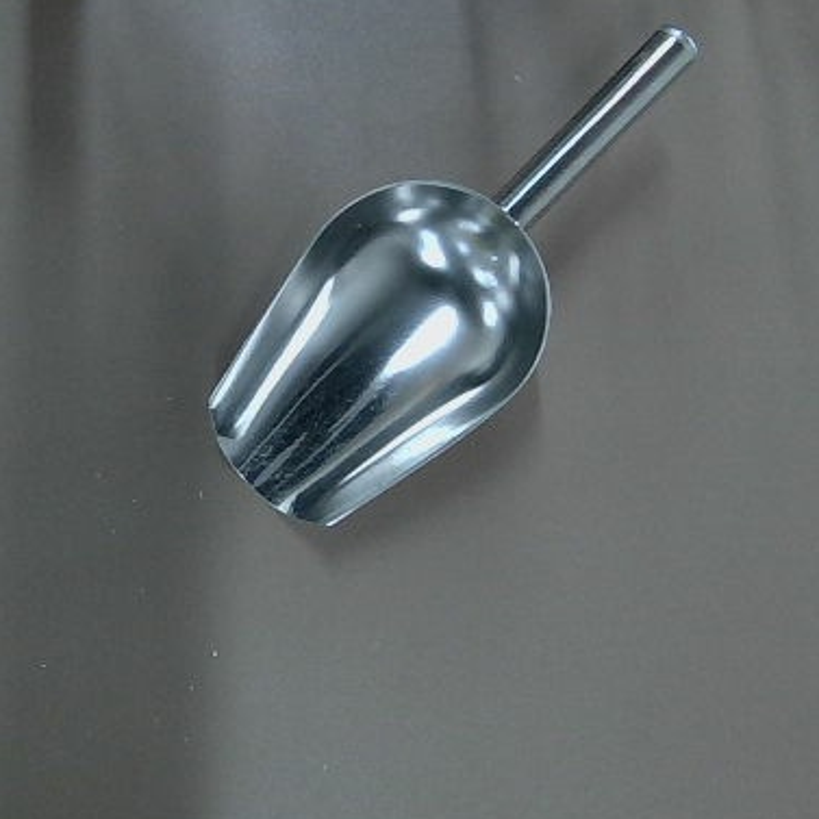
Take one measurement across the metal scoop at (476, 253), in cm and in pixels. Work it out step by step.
Real span ≈ 23.8 cm
Edges: (248, 482), (690, 40)
Apparent span = √((690 - 248)² + (482 - 40)²) = 625 px
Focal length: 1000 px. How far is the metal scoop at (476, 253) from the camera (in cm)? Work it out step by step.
Depth = focal length × real span / apparent span = 1000 × 23.8 / 625 = 38.1 cm
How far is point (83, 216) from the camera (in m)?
0.435
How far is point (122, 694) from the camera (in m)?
0.404
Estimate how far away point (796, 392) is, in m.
0.405
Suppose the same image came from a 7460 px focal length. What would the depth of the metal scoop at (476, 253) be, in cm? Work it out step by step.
Depth = focal length × real span / apparent span = 7460 × 23.8 / 625 = 284.1 cm
